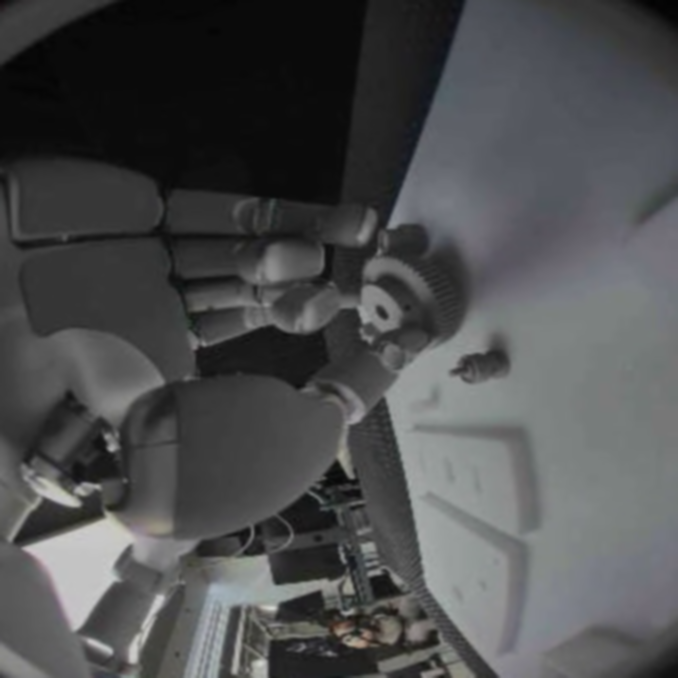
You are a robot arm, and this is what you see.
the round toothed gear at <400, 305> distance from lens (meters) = 0.117
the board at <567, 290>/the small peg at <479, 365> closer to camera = board
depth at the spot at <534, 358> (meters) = 0.077
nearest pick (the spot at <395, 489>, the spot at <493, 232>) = spot at <493, 232>
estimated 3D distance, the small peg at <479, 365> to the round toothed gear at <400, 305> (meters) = 0.046
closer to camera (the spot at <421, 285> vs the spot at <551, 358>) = spot at <551, 358>
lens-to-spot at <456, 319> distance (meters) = 0.113
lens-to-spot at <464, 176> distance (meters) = 0.085
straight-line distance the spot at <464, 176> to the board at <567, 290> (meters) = 0.067
